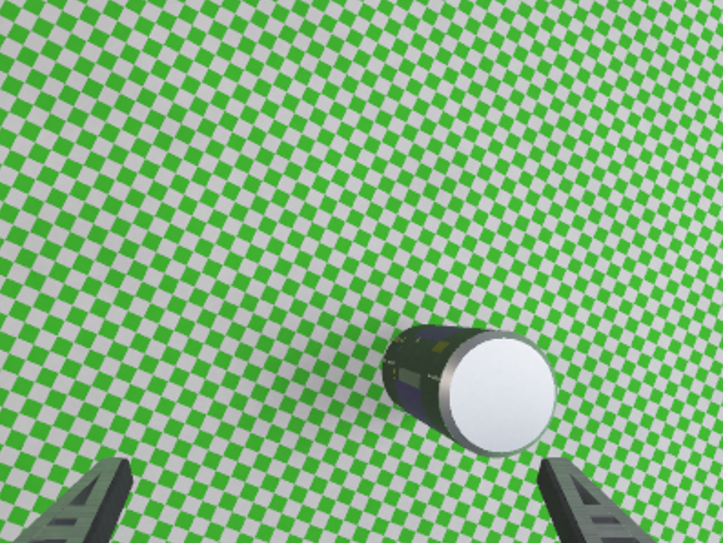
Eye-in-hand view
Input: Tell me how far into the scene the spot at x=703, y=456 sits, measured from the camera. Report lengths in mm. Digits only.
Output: 448
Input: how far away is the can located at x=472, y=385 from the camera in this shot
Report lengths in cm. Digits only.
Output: 27.9
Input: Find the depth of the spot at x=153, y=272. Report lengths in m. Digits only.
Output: 0.365
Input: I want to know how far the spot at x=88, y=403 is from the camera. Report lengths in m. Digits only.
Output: 0.350
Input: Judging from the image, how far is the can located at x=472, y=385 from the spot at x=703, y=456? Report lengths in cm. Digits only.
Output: 29.2
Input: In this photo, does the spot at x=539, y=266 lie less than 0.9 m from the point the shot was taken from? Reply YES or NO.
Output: YES
